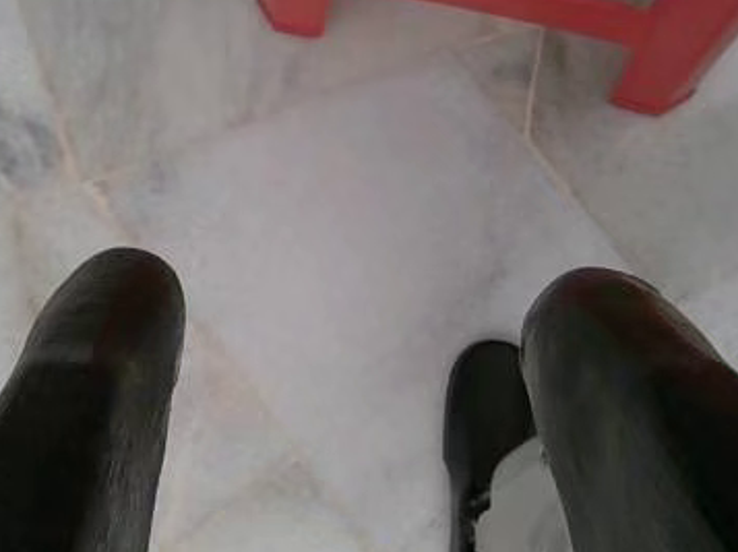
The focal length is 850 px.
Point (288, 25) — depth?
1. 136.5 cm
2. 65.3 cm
2
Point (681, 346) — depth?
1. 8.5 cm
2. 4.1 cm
1
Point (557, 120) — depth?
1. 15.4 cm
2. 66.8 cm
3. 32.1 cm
2
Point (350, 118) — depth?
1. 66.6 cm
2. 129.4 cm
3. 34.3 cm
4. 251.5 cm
1
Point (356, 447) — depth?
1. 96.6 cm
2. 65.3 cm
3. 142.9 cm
2
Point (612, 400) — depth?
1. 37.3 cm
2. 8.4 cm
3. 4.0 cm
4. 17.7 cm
2
